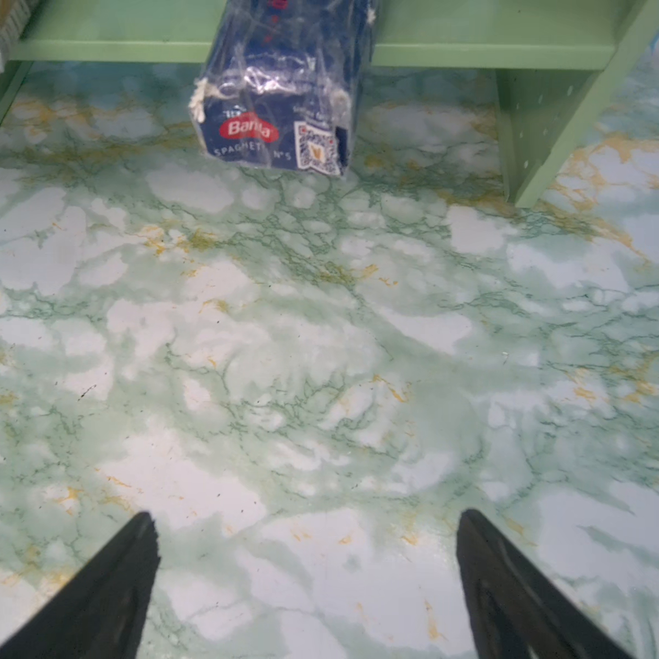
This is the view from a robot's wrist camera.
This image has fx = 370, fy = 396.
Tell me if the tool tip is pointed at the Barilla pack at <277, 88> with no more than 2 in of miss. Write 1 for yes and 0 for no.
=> 0
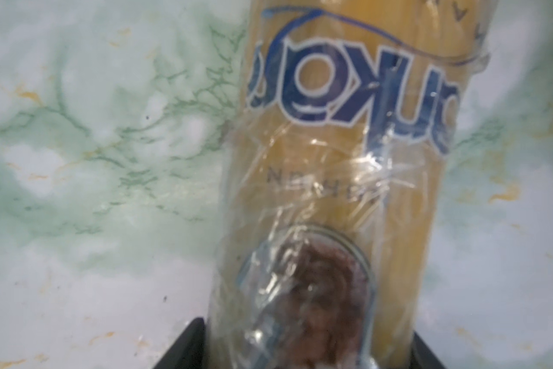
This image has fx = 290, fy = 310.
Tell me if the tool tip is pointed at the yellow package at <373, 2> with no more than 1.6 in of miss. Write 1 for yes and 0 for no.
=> 0
